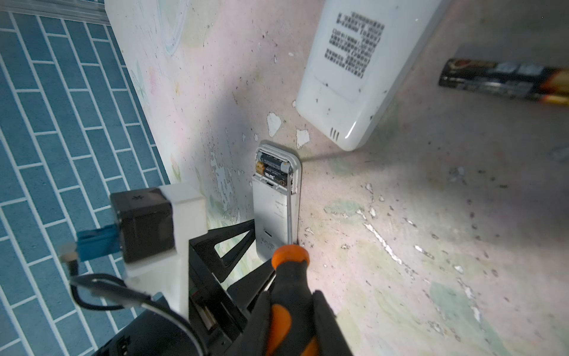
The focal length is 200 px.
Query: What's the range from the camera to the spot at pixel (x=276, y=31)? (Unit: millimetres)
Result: 150 millimetres.
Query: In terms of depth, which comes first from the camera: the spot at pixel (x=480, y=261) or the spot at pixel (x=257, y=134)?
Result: The spot at pixel (x=480, y=261) is the nearer one.
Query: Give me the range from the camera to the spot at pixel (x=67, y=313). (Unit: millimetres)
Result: It's roughly 442 millimetres from the lens.
